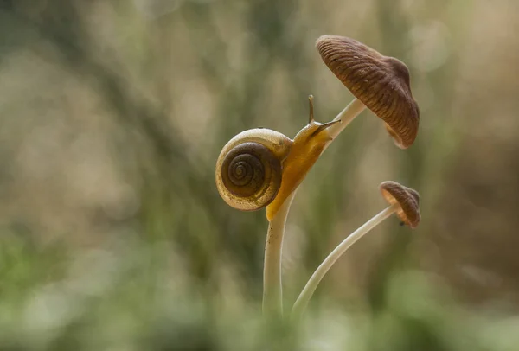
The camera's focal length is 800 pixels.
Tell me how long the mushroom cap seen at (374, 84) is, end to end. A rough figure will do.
about 2 centimetres
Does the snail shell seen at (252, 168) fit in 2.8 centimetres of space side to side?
yep
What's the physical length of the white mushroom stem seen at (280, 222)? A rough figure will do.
about 4 centimetres
